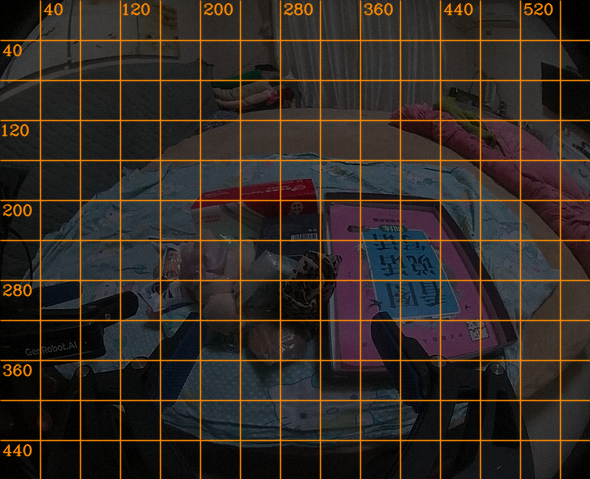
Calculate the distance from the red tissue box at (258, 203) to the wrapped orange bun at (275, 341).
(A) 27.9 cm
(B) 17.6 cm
(B)
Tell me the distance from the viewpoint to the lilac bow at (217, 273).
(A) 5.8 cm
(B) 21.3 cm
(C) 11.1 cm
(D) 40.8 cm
(B)
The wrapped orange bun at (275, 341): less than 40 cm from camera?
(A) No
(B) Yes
(B)
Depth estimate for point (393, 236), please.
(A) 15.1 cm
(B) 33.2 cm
(B)
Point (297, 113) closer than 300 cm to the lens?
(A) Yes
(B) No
(A)
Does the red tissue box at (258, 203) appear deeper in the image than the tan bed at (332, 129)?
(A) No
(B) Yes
(A)
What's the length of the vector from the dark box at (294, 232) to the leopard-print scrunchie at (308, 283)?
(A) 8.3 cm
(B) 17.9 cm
(A)
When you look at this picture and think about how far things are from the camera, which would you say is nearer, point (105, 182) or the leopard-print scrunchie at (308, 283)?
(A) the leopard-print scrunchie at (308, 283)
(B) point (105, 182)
(A)
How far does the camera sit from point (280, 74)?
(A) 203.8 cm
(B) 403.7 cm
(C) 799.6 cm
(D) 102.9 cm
(A)
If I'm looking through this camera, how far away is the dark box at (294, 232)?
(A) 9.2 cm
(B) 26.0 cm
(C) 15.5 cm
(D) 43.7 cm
(B)
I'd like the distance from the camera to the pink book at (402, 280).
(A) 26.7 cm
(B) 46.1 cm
(A)
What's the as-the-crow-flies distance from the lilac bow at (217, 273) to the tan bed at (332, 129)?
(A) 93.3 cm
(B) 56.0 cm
(A)
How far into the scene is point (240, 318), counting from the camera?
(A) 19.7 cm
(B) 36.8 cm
(A)
